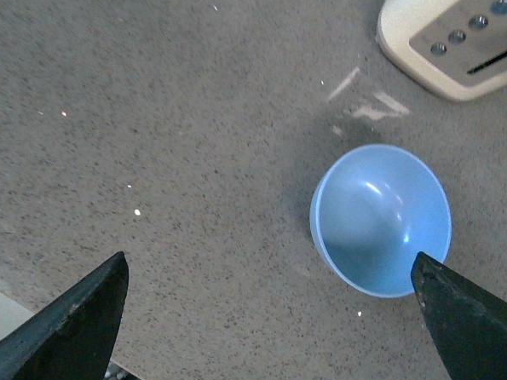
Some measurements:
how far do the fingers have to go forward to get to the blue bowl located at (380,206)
20.5 cm
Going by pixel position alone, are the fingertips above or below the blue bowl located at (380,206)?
below
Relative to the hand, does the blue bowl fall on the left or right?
right
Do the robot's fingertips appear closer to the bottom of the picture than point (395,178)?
yes
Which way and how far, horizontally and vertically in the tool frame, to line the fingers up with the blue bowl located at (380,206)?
13.5 cm right and 11.0 cm down
